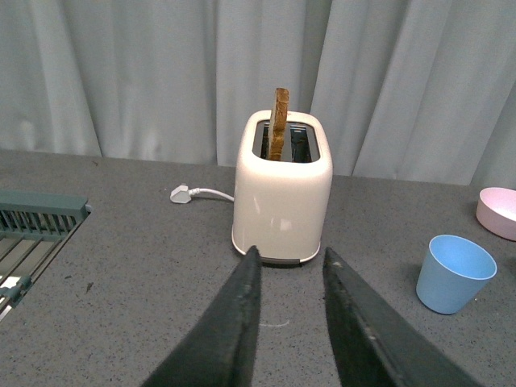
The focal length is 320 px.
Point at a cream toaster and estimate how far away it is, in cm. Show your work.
Pixel: (282, 193)
Edges: (235, 183), (329, 191)
Span in pixels = √((329 − 235)² + (191 − 183)²) = 94 px
Real span ≈ 12.2 cm
Depth = focal length × real span / span in pixels = 320 × 12.2 / 94 = 41.5 cm
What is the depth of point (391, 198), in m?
0.66
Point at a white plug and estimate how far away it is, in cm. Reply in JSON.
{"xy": [183, 193], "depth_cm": 59.3}
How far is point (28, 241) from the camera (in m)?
0.57
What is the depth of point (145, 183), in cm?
65.1
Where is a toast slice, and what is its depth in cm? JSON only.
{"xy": [279, 123], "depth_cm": 39.2}
